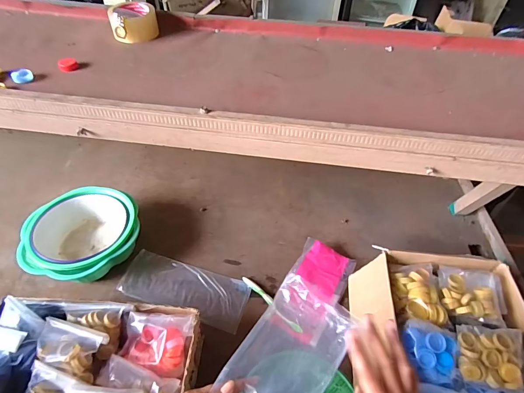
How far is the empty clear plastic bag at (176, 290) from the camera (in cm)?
78.0
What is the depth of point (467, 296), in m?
0.643
